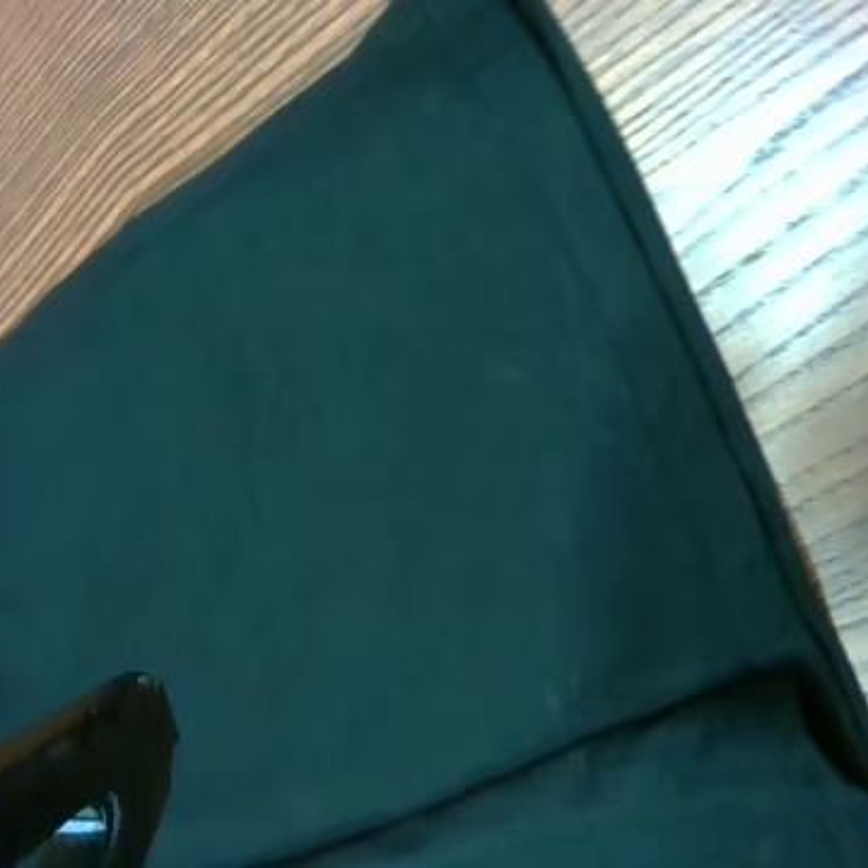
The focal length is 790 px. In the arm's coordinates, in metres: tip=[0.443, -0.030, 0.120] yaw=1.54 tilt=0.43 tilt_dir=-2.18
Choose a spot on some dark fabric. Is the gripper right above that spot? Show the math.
Dark fabric: at (341, 473)
Where the gripper would land: (704, 475)
Offset right in the image ~ -0.116 m
Offset up in the image ~ -0.011 m
Image right, in the arm's axes = (cos(yaw), sin(yaw)) = (cos(1.54), sin(1.54)) = (0.031, 1.000)
Image up, in the arm's axes = (-sin(yaw), cos(yaw)) = (-1.000, 0.031)
Move = offset right * image right + offset up * image up = -0.116 * (0.031, 1.000) + (-0.011) * (-1.000, 0.031) = (0.007, -0.116) m
Target = tip + move = (0.443, -0.030) + (0.007, -0.116) = (0.450, -0.146) m
Distance to move = sqrt(0.007**2 + (-0.116)**2) = 0.116 m
Lined up (within 0.02 m)? 0.116 >= 0.02, so no
